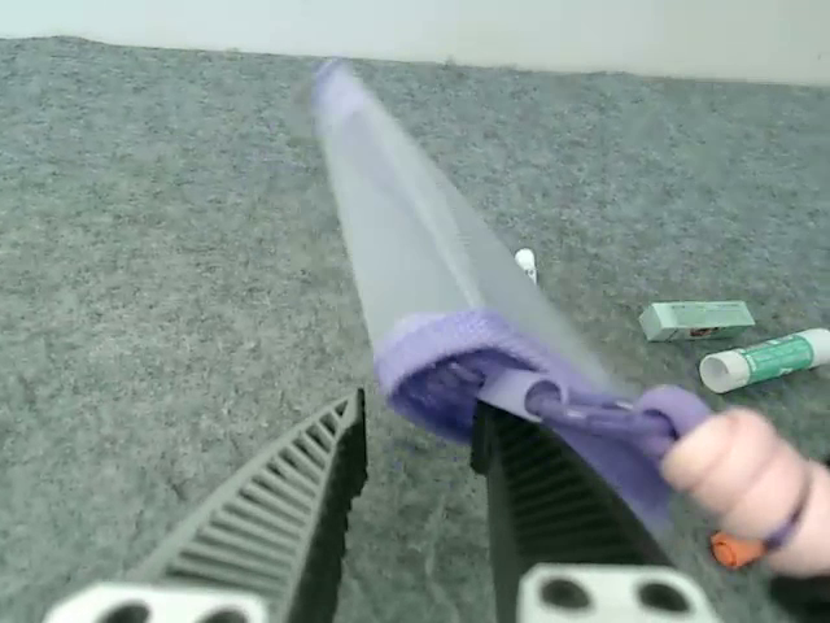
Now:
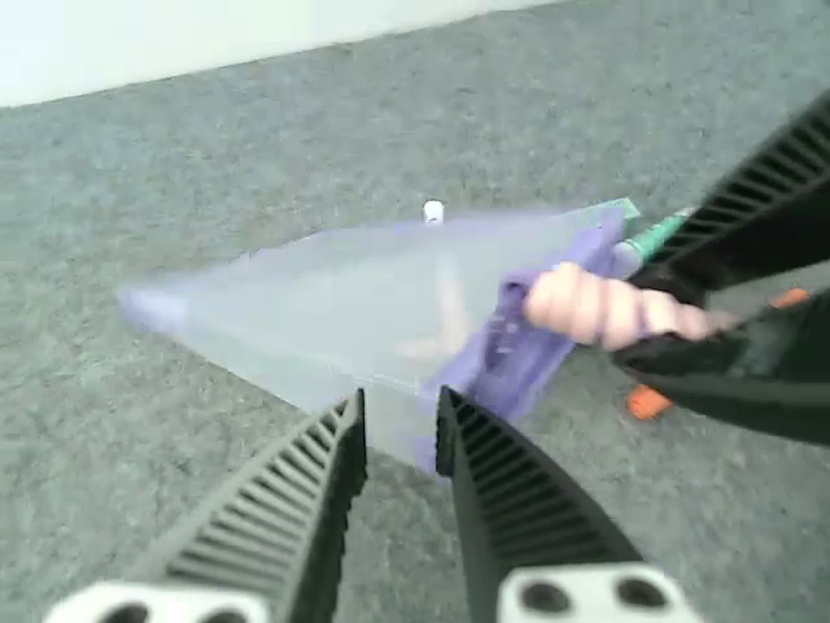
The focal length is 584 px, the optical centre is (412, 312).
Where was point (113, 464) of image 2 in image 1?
[100, 462]
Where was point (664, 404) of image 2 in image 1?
[755, 554]
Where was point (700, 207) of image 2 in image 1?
moved
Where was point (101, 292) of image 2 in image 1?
[141, 259]
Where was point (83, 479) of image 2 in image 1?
[60, 473]
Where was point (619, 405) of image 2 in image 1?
[700, 542]
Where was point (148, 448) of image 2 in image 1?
[145, 454]
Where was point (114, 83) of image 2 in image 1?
[213, 46]
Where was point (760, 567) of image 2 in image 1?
out of view
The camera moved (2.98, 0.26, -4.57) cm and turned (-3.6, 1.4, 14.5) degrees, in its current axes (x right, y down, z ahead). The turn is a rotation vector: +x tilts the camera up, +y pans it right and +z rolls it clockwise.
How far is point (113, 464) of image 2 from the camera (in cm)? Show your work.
Same point in image 1: (100, 462)
Lens distortion: small
Without the rotation = (100, 462) rotated by (3.6, -1.4, -14.5) degrees = (130, 500)
Disparity in y = 500 − 464 = 36 px
Pixels from centre = 500 − 312 = 188 px
Depth = (focal length × move down − pixels from centre × move ahead) / disparity = (584 × 0.26 − 188 × (-4.57)) / 36 = (151.84 − (-859.16)) / 36 = 1011 / 36 = 28.1 cm
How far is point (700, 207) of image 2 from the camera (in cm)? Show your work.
Same point in image 1: it moved, so can't triangulate
Depth by eye ≈ 12.7 cm
